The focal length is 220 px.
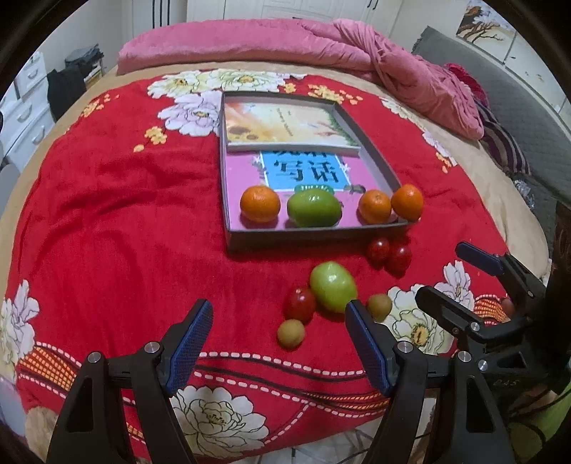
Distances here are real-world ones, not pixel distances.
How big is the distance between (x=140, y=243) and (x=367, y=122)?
0.450 metres

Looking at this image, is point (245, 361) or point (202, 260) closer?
point (245, 361)

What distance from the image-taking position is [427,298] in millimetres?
119

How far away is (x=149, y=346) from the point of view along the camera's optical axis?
0.071m

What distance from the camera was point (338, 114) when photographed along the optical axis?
364 millimetres

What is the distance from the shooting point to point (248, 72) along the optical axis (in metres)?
0.412

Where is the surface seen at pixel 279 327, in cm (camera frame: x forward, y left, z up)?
(17.5, 0.2, -6.9)

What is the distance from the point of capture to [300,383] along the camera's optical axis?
0.526ft

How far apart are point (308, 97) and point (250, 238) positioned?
1.099 ft

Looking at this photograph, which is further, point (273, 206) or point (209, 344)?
point (273, 206)

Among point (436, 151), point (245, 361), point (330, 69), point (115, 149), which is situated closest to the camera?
point (245, 361)

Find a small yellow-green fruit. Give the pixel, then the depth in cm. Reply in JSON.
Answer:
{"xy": [380, 307], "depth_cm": 19.3}

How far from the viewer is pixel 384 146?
1.153 feet

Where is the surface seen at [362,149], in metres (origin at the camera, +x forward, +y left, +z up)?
(0.321, -0.133, 0.157)

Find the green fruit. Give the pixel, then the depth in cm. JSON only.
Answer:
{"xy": [333, 286], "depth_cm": 18.4}

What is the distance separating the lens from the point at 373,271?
22.9cm

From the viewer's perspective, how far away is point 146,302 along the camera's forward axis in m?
0.162

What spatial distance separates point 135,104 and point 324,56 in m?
0.625

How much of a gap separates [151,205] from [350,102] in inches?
17.95
